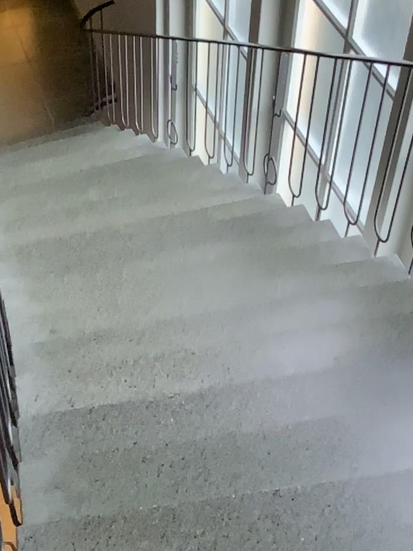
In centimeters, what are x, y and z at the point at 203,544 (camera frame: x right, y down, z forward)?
(-1, 58, 199)

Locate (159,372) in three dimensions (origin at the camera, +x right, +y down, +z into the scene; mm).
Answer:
(-152, 310, 3010)

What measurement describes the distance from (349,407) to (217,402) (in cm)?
39

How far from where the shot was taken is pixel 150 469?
7.75ft

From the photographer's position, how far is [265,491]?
220 centimetres

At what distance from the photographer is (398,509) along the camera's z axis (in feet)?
6.85

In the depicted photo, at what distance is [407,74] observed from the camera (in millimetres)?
3942

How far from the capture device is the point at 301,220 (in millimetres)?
4731

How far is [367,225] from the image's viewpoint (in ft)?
14.1

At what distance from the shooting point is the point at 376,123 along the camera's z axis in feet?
14.4

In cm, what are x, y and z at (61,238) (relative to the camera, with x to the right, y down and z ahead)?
(-74, -18, 482)

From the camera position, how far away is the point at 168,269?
13.6 feet

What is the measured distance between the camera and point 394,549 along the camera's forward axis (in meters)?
1.97
